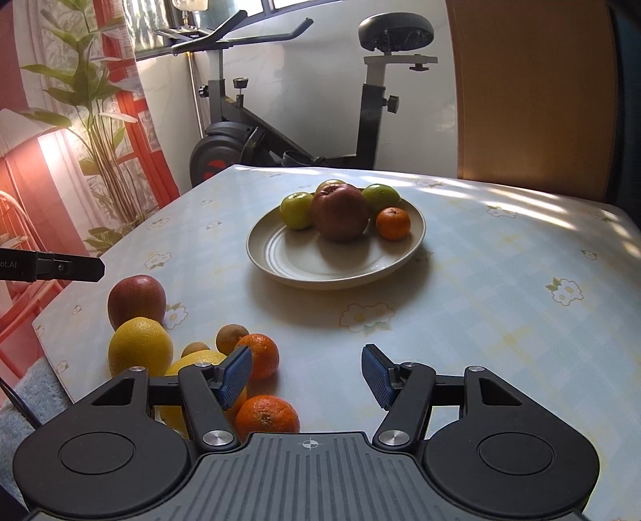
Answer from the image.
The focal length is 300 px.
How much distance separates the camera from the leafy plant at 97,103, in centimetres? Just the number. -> 58
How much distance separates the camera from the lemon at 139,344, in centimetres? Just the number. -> 20
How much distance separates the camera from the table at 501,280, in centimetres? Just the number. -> 25
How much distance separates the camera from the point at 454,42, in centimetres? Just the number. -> 33
